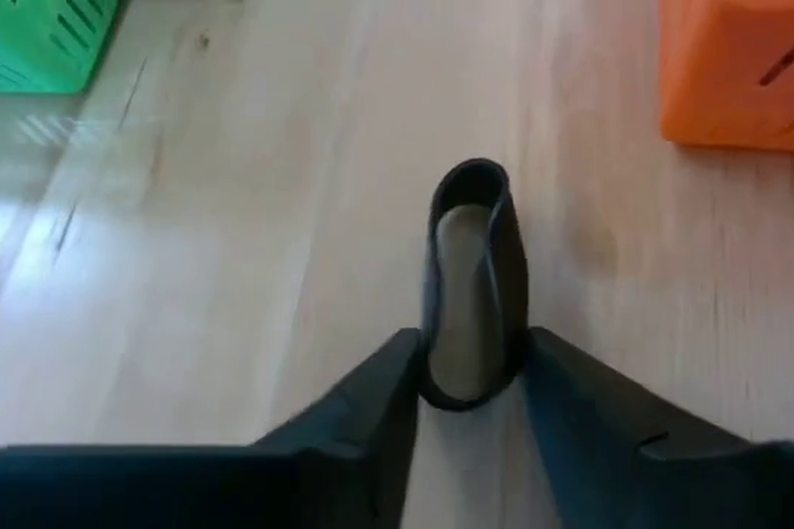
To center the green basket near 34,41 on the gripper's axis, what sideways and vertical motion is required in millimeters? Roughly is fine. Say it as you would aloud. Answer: One hundred twenty millimetres to the left and seventy millimetres up
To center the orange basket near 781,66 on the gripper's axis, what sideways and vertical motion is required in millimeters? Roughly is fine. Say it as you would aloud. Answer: Fifty-four millimetres to the right and sixty-one millimetres up
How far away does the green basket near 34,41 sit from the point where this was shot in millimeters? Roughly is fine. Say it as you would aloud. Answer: One hundred twenty-nine millimetres
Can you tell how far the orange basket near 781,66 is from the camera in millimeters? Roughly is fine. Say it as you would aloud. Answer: Eighty-seven millimetres
